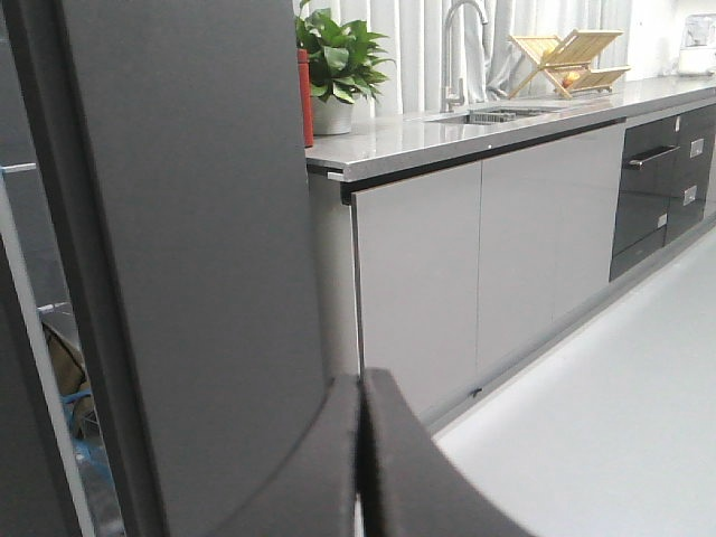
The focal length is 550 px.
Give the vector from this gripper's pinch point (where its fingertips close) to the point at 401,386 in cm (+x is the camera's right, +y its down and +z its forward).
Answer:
(9.0, 27.1, 116.4)

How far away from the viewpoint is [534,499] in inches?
56.08

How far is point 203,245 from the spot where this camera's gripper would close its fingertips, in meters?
0.67

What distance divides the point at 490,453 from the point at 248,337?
1014mm

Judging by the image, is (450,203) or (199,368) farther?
(450,203)

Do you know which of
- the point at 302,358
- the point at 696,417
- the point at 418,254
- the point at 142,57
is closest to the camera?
the point at 142,57

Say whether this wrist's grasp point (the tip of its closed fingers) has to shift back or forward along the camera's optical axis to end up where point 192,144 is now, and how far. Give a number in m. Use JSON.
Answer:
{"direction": "forward", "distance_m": 0.593}

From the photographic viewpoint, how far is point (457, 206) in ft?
4.28

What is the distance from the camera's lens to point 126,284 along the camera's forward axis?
0.68 meters

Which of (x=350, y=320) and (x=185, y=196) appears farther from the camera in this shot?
(x=350, y=320)

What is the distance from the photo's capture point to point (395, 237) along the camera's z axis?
116.9 cm

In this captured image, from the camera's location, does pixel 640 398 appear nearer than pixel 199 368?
No

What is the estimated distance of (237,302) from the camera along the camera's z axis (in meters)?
0.81

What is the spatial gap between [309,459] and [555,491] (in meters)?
1.57

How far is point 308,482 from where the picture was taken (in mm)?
73

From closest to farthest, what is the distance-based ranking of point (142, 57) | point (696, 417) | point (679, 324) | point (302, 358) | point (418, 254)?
point (142, 57) → point (302, 358) → point (418, 254) → point (696, 417) → point (679, 324)

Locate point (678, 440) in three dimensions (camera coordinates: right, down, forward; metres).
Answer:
(0.914, 0.530, 1.598)

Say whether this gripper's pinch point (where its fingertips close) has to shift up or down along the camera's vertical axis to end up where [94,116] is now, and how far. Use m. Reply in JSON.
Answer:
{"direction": "up", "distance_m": 0.189}

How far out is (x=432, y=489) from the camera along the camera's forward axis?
0.238 ft

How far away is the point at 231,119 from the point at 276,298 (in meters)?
0.28

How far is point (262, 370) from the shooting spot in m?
0.86

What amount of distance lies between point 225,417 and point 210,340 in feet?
0.43

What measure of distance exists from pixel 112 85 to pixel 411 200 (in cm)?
68.4

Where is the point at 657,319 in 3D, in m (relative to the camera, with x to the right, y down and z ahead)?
(1.204, 0.255, 2.256)

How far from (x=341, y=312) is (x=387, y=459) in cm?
104.8

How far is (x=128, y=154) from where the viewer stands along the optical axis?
25.64 inches

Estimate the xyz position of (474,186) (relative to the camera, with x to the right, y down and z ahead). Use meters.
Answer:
(0.276, -0.173, 1.343)
